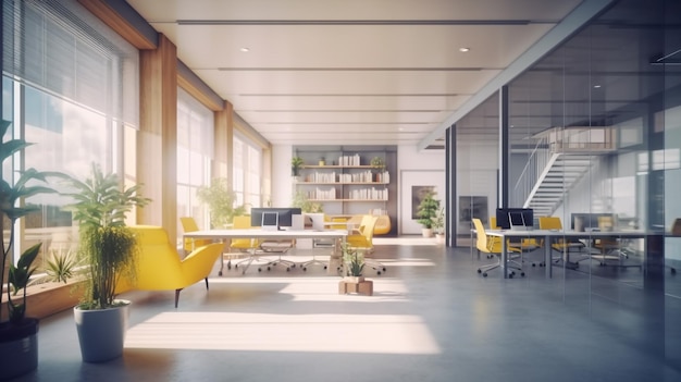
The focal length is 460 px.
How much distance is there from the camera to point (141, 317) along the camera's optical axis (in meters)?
4.70

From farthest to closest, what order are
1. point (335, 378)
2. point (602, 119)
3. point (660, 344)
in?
1. point (602, 119)
2. point (660, 344)
3. point (335, 378)

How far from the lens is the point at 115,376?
10.1 ft

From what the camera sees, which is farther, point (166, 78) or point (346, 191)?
point (346, 191)

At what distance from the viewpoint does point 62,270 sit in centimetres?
486

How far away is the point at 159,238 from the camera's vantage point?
493 centimetres

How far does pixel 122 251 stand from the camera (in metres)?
3.58

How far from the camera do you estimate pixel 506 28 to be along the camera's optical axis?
19.8ft

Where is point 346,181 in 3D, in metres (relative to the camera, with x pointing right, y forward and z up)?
(0.21, 16.20, 0.35)

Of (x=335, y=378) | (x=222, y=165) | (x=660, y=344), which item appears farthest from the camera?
(x=222, y=165)

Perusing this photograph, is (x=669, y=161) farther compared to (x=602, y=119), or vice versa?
(x=602, y=119)

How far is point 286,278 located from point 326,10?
4.02m

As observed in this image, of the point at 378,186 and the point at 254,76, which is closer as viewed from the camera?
the point at 254,76

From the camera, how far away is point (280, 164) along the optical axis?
16.8 metres

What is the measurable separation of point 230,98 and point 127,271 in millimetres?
7011

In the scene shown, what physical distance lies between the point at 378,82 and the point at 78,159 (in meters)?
5.24

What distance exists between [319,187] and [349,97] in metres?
7.07

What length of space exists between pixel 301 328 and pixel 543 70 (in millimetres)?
5760

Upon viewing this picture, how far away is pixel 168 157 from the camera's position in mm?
6605

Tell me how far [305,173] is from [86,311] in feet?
43.9

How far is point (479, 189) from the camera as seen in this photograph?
452 inches

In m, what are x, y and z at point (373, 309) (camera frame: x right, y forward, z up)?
(0.36, 5.02, -1.30)

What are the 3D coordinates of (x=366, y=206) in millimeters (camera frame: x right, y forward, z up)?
(933, 16703, -556)
